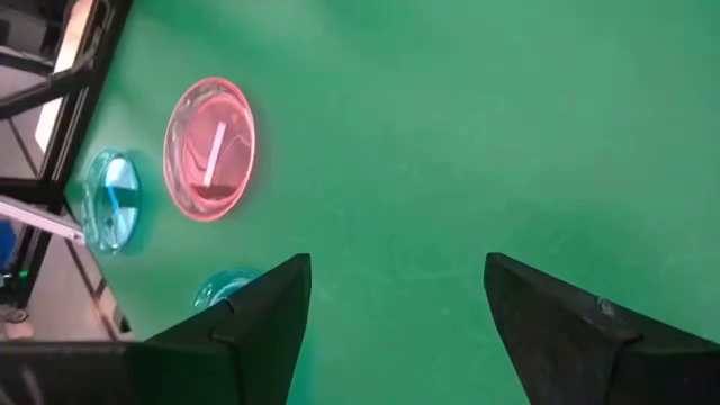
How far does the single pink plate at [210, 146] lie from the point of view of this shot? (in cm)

about 41.7 cm

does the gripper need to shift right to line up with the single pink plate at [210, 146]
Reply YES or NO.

NO

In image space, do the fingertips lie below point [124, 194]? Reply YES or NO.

YES

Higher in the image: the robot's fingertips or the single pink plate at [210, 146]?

the single pink plate at [210, 146]

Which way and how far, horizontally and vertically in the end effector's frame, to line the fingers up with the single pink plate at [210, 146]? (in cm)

left by 18.5 cm, then down by 2.8 cm

